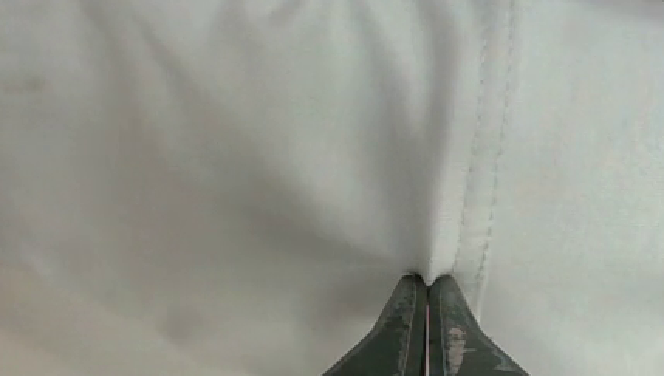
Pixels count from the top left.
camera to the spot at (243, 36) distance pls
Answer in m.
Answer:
The camera is 0.143 m from the spot at (243, 36).
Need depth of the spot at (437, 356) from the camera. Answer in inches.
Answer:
About 3.9 in.
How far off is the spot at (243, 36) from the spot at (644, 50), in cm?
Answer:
Roughly 8.3 cm in a straight line.
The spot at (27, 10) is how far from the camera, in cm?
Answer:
I'd estimate 15.4 cm.
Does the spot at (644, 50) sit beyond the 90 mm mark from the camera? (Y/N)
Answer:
Y.
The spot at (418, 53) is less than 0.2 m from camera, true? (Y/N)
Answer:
Y.
